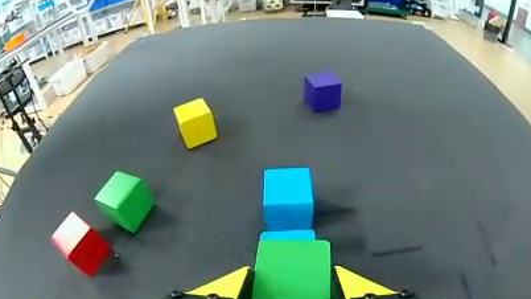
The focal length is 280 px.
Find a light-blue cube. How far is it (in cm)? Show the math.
Pixel: (288, 185)
Edges: (263, 199), (312, 199)
Size in pixels = 312 - 263 = 49 px
True size ~ 3.0 cm
Depth = focal length * true size / size in pixels = 280 * 3.0 / 49 = 17.1 cm
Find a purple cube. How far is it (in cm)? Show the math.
Pixel: (324, 86)
Edges: (305, 91), (341, 91)
Size in pixels = 341 - 305 = 36 px
True size ~ 3.6 cm
Depth = focal length * true size / size in pixels = 280 * 3.6 / 36 = 28.0 cm
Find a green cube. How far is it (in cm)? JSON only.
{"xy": [124, 197], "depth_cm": 16.5}
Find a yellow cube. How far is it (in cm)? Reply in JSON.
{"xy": [194, 118], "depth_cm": 22.9}
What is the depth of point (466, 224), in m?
0.184
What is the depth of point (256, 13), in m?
3.190
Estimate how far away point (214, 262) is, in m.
0.167
